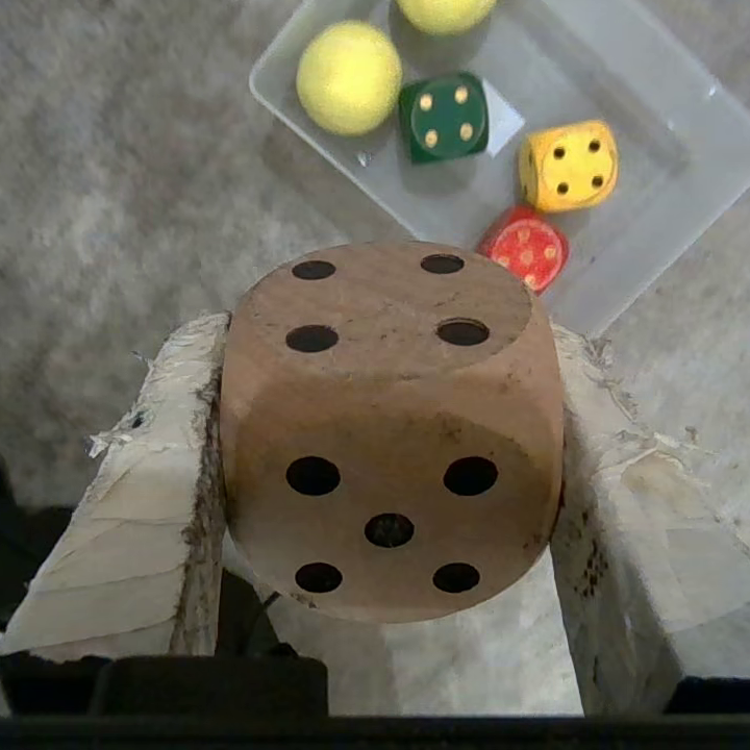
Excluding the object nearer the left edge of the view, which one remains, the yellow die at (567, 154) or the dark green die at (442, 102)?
The yellow die.
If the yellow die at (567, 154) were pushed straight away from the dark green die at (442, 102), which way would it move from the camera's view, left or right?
Right.
